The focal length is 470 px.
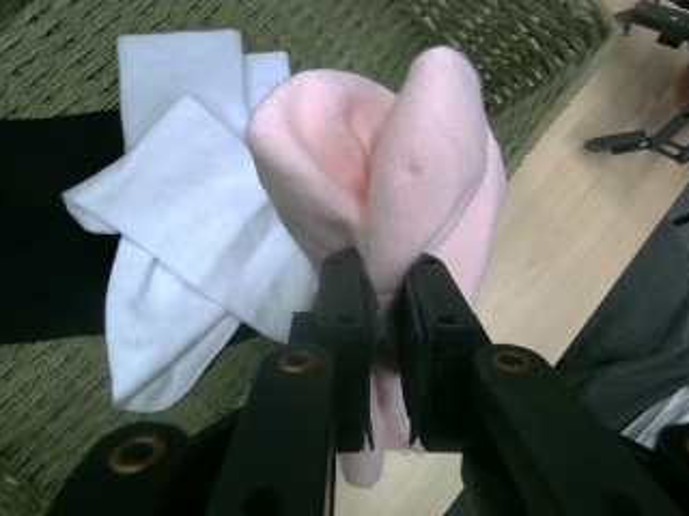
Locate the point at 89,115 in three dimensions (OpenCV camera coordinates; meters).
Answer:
(-0.144, -0.081, 0.258)

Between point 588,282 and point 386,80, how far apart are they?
8.93 inches

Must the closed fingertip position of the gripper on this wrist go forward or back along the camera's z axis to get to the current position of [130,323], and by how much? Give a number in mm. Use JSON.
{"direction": "forward", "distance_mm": 126}

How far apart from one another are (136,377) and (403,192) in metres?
0.203

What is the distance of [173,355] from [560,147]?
0.324 meters

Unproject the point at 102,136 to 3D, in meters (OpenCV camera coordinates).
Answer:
(-0.136, -0.068, 0.258)

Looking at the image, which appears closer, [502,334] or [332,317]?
[332,317]

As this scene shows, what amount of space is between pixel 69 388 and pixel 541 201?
1.133 feet

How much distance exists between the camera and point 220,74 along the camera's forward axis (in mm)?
268

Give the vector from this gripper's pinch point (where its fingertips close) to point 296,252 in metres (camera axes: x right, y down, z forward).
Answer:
(-0.037, -0.011, 0.170)

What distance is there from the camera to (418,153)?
8.5 cm

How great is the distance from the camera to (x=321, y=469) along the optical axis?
0.169 ft

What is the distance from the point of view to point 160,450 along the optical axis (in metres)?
0.056

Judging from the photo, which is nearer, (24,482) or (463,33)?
(24,482)

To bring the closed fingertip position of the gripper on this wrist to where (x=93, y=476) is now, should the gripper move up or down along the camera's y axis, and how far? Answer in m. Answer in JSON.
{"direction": "down", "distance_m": 0.017}

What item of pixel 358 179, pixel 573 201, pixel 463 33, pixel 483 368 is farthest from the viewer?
pixel 573 201

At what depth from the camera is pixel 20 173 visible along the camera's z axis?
24.3cm

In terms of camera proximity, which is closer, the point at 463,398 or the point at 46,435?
the point at 463,398

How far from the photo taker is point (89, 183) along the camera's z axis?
239mm

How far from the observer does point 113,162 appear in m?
0.244

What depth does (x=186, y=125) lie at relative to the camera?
0.821 ft

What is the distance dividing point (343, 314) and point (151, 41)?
249mm

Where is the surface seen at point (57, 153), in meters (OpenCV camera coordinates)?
(-0.157, -0.057, 0.250)

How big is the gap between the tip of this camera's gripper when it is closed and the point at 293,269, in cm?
17.0

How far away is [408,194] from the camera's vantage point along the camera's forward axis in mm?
88

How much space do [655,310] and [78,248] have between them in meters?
0.515

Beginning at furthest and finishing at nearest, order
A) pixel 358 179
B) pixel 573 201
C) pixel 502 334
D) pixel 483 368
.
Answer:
pixel 573 201, pixel 502 334, pixel 358 179, pixel 483 368
